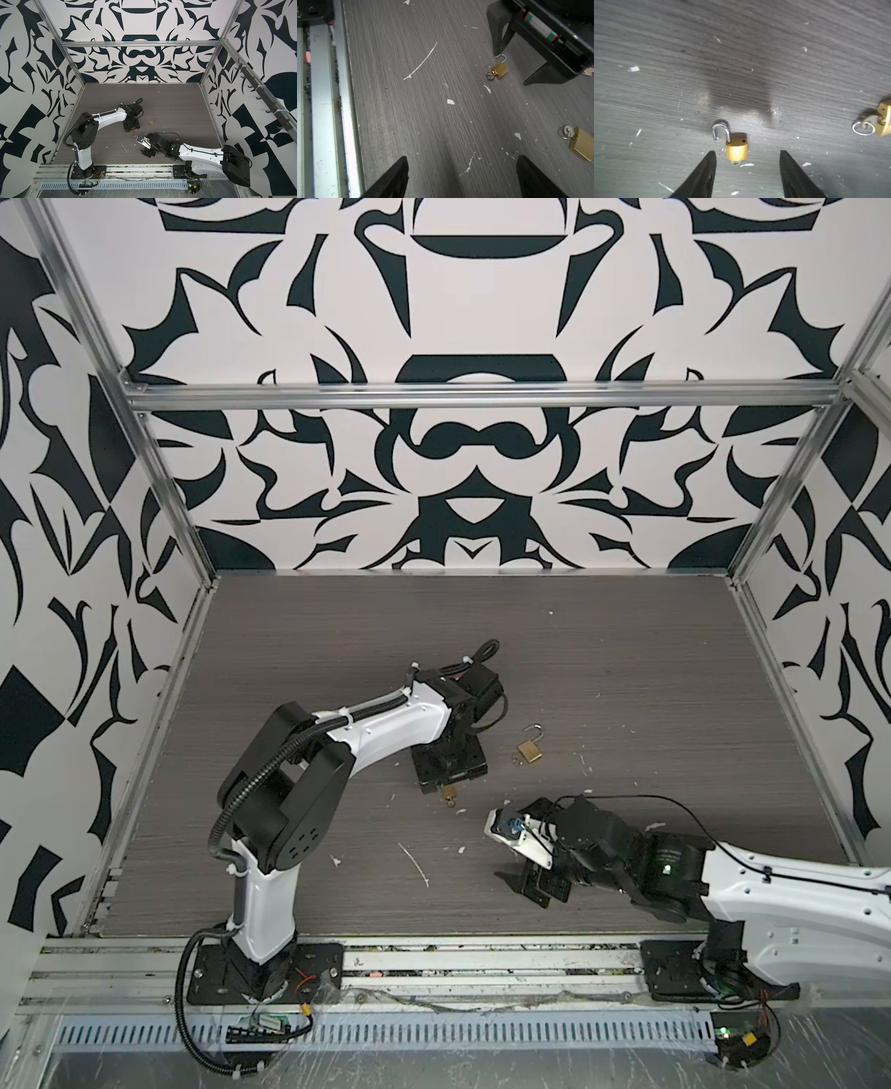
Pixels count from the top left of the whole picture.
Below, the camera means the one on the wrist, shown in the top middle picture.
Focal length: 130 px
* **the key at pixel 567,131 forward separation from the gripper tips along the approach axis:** 0.085 metres
